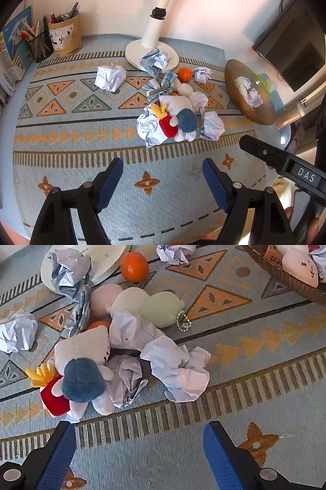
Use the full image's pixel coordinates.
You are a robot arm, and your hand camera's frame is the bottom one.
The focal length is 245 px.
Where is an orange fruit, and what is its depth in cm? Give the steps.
Pixel: (135, 266)
Endpoints: (119, 267), (149, 267)
Size in pixels = 149 − 119 = 30 px
Physical size ≈ 3.6 cm
Depth = focal length × physical size ÷ size in pixels = 245 × 3.6 ÷ 30 = 29.4 cm
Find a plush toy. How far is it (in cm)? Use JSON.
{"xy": [81, 375], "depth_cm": 19.8}
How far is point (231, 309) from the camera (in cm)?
25.6
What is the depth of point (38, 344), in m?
0.330
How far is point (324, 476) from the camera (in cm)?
16.4
